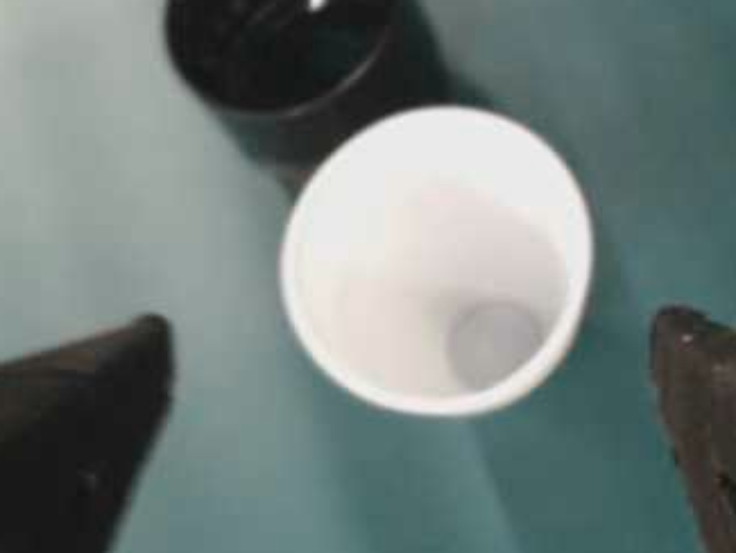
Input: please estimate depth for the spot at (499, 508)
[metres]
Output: 0.398 meters.
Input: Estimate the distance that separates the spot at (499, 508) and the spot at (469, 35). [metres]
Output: 0.155 meters.
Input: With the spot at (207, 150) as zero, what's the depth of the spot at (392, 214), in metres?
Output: -0.076 meters.
